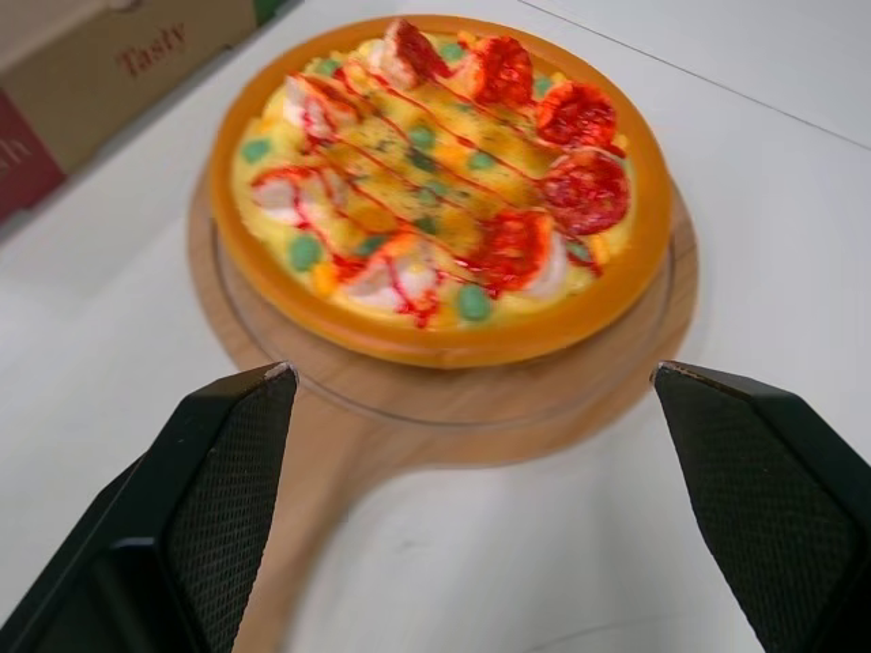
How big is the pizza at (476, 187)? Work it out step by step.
Physical span ≈ 14.1 cm
Edge pixels: (236, 149), (636, 213)
Span in the image = √((636 - 236)² + (213 - 149)²) = 405 px
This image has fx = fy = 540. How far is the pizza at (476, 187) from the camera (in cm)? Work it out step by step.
Depth = focal length · physical span / span in the image = 540 · 14.1 / 405 = 18.8 cm
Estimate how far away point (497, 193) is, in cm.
18.7
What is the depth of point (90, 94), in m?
0.216
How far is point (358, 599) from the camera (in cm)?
15.5
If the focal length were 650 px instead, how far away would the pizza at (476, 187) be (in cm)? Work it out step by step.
Depth = focal length · physical span / span in the image = 650 · 14.1 / 405 = 22.6 cm
